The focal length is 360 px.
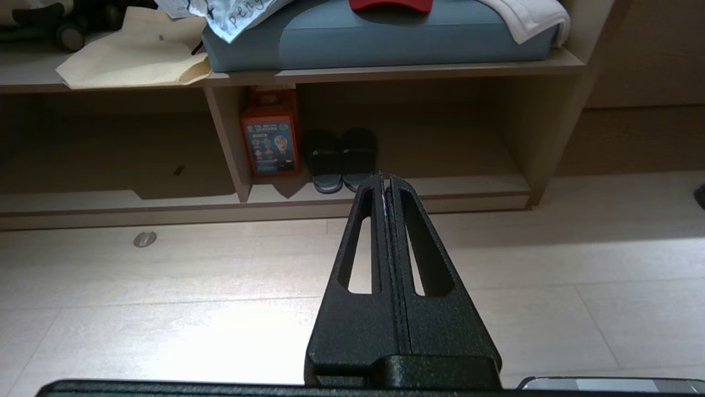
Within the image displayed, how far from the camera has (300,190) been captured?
1000mm

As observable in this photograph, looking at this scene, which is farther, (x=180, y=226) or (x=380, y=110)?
(x=380, y=110)

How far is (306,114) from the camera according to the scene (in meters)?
1.269

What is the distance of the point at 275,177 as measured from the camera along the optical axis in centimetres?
103.7

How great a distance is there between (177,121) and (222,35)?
74.2 cm

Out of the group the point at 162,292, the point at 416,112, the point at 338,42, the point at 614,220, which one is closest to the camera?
the point at 338,42

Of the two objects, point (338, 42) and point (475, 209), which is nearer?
point (338, 42)

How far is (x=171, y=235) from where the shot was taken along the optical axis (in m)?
0.989

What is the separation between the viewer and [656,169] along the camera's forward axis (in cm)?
114.1

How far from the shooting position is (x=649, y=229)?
0.970m

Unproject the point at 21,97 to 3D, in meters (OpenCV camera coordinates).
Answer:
(-1.091, -0.345, 1.176)

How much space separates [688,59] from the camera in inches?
50.23

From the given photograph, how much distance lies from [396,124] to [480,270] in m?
0.566

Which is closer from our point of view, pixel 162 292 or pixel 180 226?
pixel 162 292

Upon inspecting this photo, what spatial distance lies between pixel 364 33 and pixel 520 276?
667 millimetres

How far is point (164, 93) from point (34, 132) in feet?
1.517

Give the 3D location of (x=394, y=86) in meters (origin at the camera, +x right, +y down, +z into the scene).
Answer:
(0.147, -0.407, 1.261)

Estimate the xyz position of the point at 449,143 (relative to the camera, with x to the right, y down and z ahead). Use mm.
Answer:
(305, -186, 1138)

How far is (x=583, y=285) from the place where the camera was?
0.854m

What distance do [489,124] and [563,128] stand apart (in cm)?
37.2

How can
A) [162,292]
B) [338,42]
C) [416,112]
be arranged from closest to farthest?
[338,42], [162,292], [416,112]

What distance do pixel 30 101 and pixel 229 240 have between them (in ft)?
2.989

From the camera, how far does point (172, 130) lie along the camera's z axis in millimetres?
1216
